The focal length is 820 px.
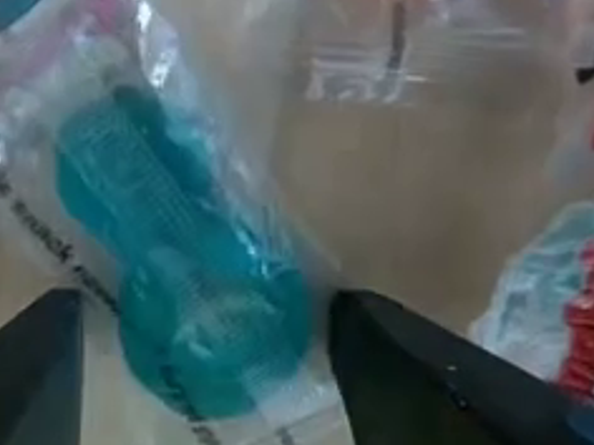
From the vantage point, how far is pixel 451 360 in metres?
0.088

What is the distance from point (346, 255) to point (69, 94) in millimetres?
42

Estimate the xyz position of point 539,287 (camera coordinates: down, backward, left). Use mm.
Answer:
(8, -110, -30)

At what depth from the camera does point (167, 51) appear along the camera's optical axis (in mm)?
102

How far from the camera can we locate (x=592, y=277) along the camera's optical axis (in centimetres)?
10.7

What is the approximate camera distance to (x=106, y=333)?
11.3cm

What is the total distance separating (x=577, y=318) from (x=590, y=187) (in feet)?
0.055

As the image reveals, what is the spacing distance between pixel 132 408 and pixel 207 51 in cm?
5.2

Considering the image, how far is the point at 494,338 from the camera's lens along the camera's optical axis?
112 mm

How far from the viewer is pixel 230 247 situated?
3.95 inches

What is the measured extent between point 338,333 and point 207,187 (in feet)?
0.090

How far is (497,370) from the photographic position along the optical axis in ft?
0.285

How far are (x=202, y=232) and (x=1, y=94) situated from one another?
1.20 inches

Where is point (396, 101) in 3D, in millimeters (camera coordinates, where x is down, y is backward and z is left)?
(-15, -106, -12)

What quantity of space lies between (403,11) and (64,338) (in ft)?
0.185

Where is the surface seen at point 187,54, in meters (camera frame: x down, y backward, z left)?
(-0.021, -0.103, 0.014)

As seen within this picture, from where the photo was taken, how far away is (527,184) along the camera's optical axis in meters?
0.110

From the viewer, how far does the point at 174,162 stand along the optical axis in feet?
0.322
